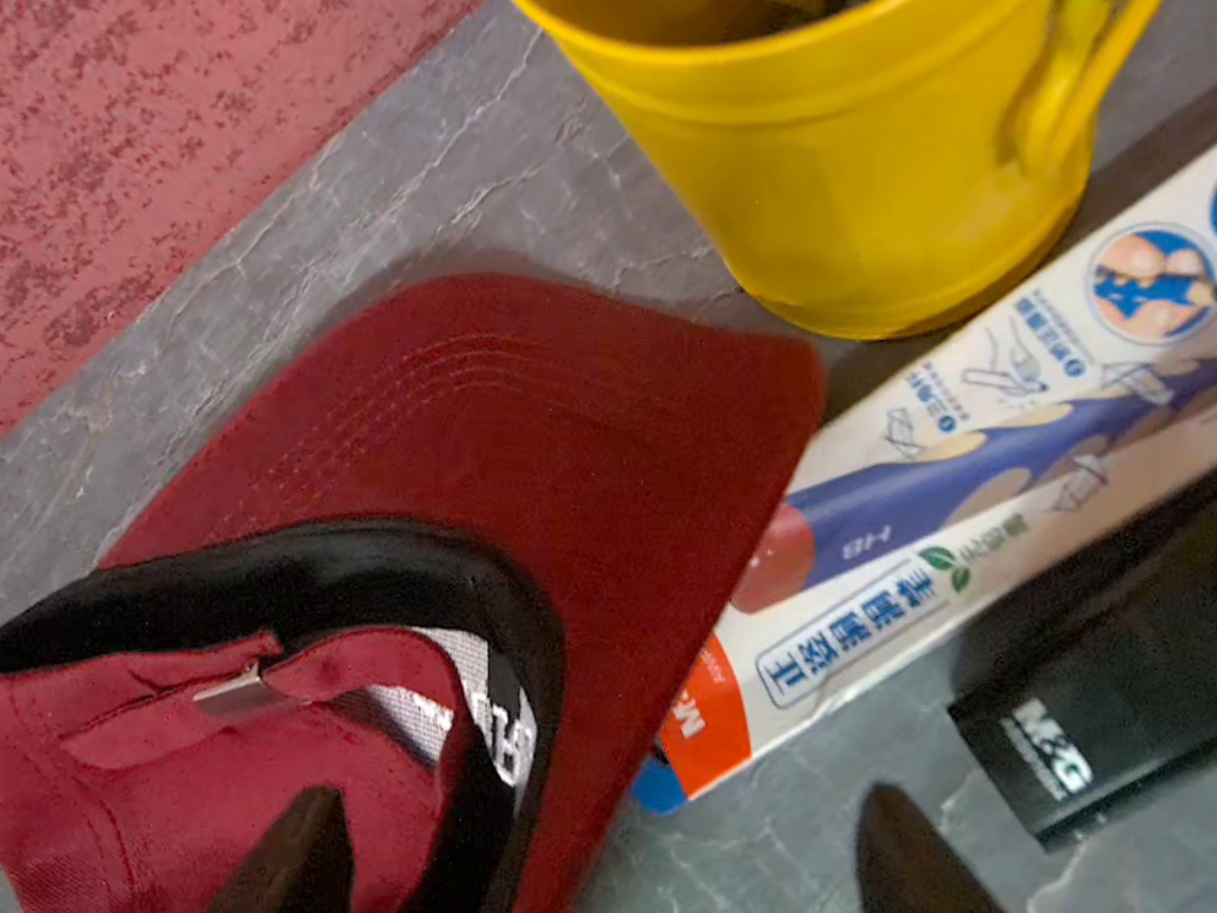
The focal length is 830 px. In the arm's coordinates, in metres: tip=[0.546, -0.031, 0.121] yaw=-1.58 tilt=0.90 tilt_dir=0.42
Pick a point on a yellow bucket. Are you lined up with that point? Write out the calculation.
Yellow bucket: at (869, 147)
Going straight down, the gripper lands at: (822, 765)
Error right in the image ≈ 0.034 m
Error up in the image ≈ 0.086 m
Image right, in the arm's axes = (cos(yaw), sin(yaw)) = (cos(-1.58), sin(-1.58)) = (-0.009, -1.000)
Image up, in the arm's axes = (-sin(yaw), cos(yaw)) = (1.000, -0.009)
Move = error right × image right + error up × image up = 0.034 × (-0.009, -1.000) + 0.086 × (1.000, -0.009) = (0.086, -0.035) m
New position = tip + move = (0.546, -0.031) + (0.086, -0.035) = (0.632, -0.066) m
Length of the move = √(0.086² + (-0.035)²) = 0.093 m
Lined up (within 0.02 m)? 0.093 ≥ 0.02, so no
